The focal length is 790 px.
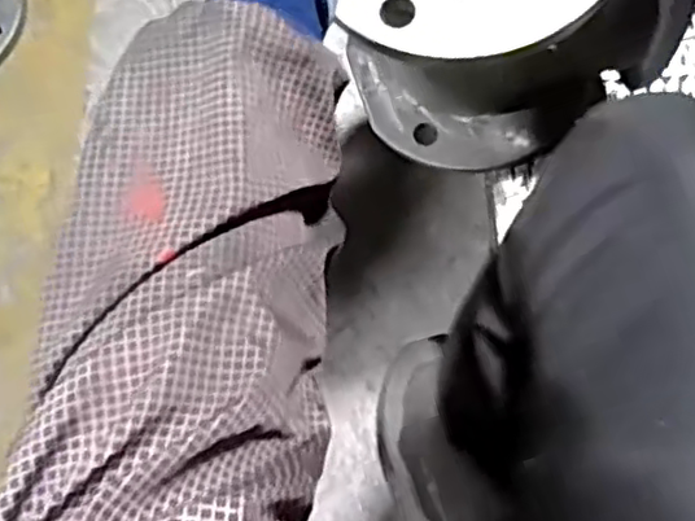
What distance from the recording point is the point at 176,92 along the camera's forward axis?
302 millimetres

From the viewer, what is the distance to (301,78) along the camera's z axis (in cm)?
31.2

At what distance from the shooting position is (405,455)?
68.1 centimetres

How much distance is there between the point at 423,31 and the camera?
375mm

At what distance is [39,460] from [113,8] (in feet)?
2.331

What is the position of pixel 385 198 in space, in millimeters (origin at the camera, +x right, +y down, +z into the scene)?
(40, -64, 792)

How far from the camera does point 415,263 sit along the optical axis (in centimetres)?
76.3

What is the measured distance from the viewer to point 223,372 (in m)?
0.264

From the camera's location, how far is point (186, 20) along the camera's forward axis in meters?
0.306

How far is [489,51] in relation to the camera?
0.373 metres

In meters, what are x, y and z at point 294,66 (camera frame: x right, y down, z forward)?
(-0.020, -0.078, 0.309)

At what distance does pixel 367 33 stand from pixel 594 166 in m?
0.135

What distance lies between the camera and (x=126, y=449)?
0.810 feet

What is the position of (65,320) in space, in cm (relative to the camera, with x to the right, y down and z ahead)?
(-9.3, 1.8, 28.0)
